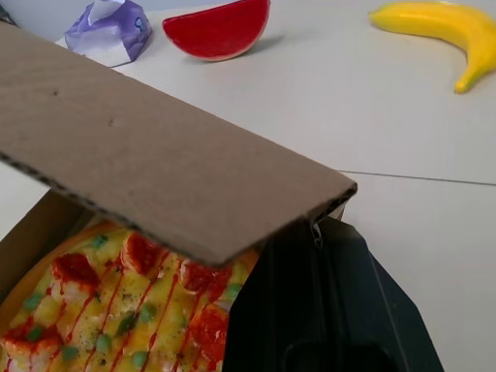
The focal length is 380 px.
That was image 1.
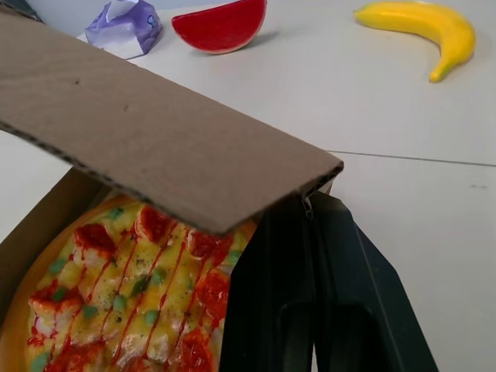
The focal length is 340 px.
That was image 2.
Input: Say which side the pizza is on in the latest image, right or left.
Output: left
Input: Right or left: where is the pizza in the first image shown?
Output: left
